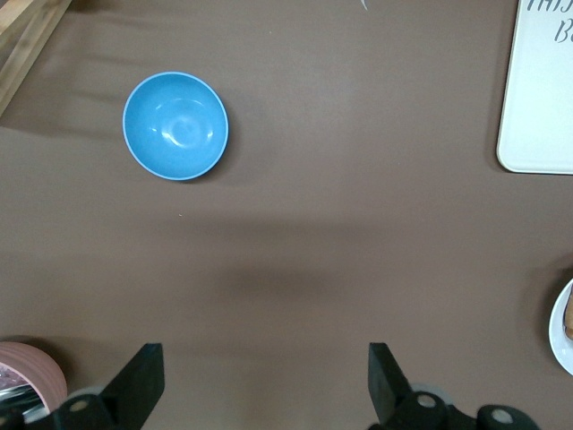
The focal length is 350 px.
Q: Planning a pinch grasp on the blue bowl: how wide is it?
(A) 11 inches (B) 5 inches
A: B
